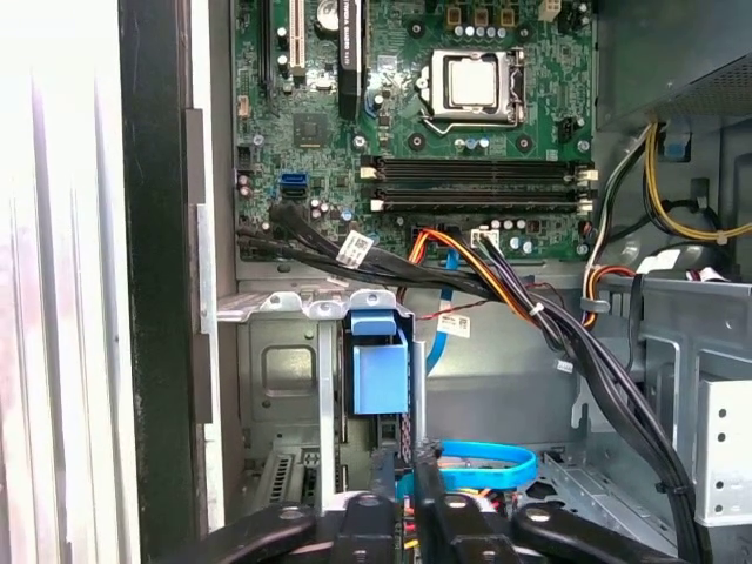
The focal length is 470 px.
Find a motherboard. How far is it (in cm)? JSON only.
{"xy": [395, 118], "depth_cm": 31.2}
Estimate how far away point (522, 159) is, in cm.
32.0
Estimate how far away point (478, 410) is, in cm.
34.8
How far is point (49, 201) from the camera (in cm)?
14.6
